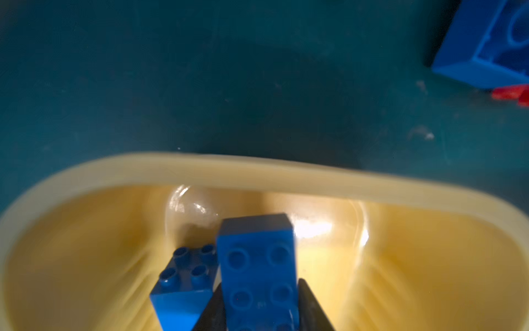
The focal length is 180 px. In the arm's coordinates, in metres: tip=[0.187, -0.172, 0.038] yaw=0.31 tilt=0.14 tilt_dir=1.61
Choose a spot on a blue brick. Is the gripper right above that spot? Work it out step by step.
Blue brick: at (258, 272)
Where the gripper would land: (259, 287)
Error right in the image: about -0.001 m
Error up in the image: about 0.022 m
Image right, in the arm's axes = (cos(yaw), sin(yaw)) = (cos(0.31), sin(0.31)) = (0.952, 0.305)
Image up, in the arm's axes = (-sin(yaw), cos(yaw)) = (-0.305, 0.952)
Move = error right * image right + error up * image up = -0.001 * (0.952, 0.305) + 0.022 * (-0.305, 0.952) = (-0.008, 0.021) m
Goal = tip + move = (0.187, -0.172) + (-0.008, 0.021) = (0.179, -0.151) m
Length of the move = sqrt((-0.008)^2 + 0.021^2) = 0.022 m
Lined up (within 0.02 m)? 0.022 >= 0.02, so no
